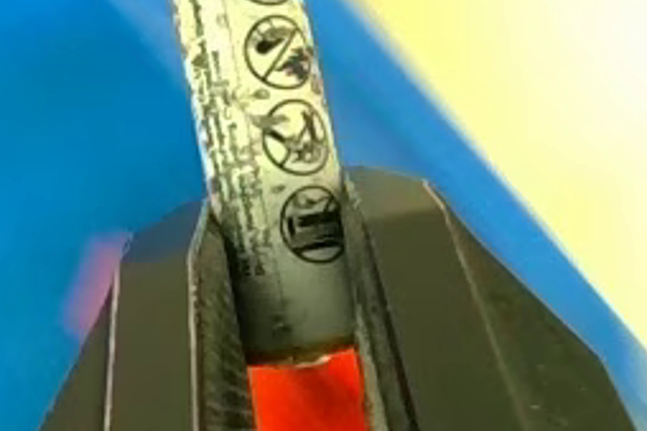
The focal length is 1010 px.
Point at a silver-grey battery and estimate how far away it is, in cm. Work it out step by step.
Position in the image: (253, 98)
Edges: (199, 140), (329, 114)
Span in the image = sqrt((329 - 199)^2 + (140 - 114)^2) = 133 px
True span ≈ 1.3 cm
Distance from the camera = focal length * true span / span in the image = 1010 * 1.3 / 133 = 9.9 cm
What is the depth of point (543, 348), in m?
0.070
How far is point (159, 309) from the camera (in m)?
0.079
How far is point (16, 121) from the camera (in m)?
0.232
